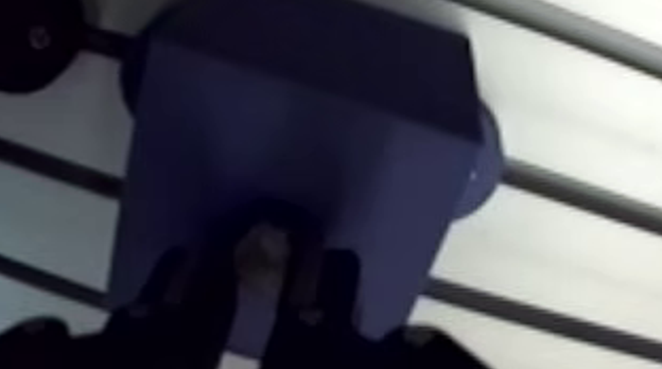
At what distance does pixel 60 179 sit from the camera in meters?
0.273

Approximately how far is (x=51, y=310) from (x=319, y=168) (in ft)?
0.559

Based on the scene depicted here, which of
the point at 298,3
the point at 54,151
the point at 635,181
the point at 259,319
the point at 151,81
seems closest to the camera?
the point at 151,81

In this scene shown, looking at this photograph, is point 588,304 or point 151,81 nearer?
point 151,81

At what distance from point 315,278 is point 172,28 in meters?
0.064

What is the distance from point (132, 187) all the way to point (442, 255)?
0.119m

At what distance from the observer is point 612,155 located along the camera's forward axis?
0.798ft

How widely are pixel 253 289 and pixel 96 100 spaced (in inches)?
4.19

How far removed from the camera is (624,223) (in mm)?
255

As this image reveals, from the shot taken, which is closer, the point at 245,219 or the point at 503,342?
the point at 245,219

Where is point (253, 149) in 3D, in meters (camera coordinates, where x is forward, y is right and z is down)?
(0.178, -0.017, -0.008)

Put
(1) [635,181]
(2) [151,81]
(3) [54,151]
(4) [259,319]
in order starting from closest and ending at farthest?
(2) [151,81]
(4) [259,319]
(1) [635,181]
(3) [54,151]

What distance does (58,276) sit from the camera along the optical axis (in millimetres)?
297

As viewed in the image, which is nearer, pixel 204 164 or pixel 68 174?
pixel 204 164

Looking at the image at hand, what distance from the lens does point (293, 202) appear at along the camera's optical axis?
0.599 ft

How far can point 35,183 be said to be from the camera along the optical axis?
0.898 ft

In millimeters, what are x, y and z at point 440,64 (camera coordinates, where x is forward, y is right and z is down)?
(205, 28, -31)

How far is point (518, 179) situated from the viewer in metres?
0.256

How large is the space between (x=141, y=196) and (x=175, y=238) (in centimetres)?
1.3

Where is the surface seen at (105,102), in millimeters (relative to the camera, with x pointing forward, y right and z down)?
(256, -73, -26)

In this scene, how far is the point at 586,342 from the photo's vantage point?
0.280 metres

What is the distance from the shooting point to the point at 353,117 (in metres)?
0.172

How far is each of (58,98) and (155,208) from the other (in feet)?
0.306
